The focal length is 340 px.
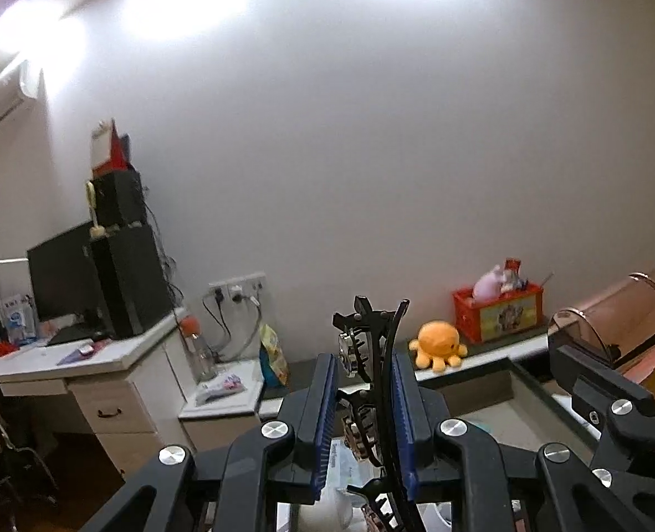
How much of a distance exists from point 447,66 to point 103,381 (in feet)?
5.604

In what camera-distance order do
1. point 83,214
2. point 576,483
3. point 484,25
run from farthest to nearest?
point 83,214 → point 484,25 → point 576,483

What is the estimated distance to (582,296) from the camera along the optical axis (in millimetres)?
1348

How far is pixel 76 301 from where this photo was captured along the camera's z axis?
3.885 feet

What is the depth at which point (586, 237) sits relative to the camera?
130.2 centimetres

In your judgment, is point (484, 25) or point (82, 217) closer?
point (484, 25)

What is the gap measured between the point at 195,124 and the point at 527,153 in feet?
4.622

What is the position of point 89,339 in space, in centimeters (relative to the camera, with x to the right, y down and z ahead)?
(-95.4, 27.8, 109.2)

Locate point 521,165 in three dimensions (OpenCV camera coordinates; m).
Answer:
(0.824, -0.442, 1.258)

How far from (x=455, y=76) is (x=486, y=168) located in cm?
41.9

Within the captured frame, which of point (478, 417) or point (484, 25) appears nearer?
point (478, 417)

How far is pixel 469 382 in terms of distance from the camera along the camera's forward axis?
0.390 metres

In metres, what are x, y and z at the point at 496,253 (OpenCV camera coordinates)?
(0.710, -0.056, 1.320)

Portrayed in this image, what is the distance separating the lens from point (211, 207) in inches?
51.03

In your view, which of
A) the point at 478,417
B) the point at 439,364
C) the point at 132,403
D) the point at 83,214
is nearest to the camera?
the point at 478,417

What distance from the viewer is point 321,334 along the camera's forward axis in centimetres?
137.5

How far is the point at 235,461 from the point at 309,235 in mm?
1258

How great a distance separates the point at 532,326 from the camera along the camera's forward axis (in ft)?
3.755

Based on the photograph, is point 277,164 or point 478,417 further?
point 277,164

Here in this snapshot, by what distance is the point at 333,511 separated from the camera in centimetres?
21.8

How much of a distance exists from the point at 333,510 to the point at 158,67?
1644 mm

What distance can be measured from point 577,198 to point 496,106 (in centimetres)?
58.8

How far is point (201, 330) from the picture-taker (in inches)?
53.65
